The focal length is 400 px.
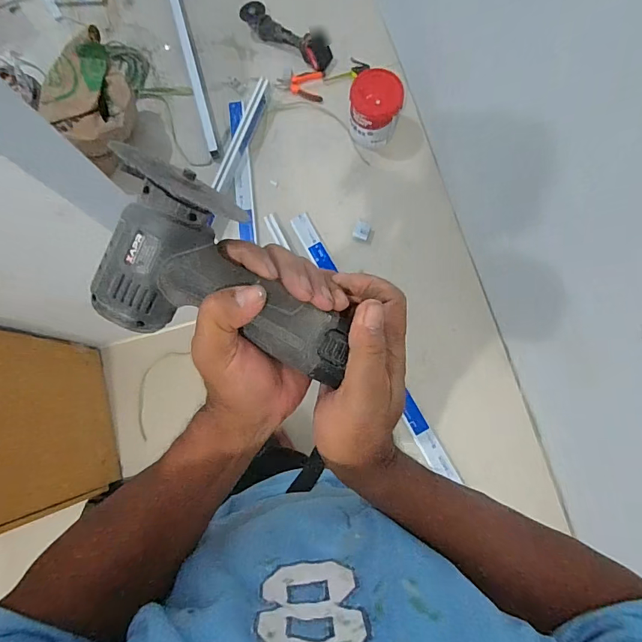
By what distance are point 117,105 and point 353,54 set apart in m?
0.932

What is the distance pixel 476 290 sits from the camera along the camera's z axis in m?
1.387

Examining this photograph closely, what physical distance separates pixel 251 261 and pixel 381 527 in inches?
8.36

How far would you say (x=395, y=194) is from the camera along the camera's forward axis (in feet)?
4.939

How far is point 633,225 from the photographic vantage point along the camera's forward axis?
814mm

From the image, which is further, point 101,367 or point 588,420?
point 101,367

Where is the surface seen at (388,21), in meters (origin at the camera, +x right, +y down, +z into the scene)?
(0.256, -1.138, 1.534)

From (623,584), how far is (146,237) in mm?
420

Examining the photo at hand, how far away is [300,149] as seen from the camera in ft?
4.943

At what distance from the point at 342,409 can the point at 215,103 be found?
163.2 centimetres

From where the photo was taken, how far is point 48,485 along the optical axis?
106.1cm

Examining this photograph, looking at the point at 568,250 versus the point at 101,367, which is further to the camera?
the point at 101,367

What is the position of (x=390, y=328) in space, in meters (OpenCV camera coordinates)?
(0.050, 0.005, 0.288)

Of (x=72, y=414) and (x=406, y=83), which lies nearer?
(x=72, y=414)

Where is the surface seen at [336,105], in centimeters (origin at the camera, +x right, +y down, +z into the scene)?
(5.7, -81.1, 152.0)

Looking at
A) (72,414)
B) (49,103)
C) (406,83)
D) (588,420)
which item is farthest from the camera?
(406,83)

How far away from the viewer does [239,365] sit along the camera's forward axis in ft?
0.855

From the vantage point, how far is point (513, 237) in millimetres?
1220

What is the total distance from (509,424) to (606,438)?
391mm

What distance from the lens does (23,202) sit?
101.9 cm

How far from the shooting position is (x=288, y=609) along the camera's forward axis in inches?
8.89

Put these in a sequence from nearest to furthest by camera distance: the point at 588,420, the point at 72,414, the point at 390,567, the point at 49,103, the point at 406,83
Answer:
the point at 390,567, the point at 588,420, the point at 72,414, the point at 49,103, the point at 406,83

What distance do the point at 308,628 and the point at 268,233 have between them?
133.9 cm
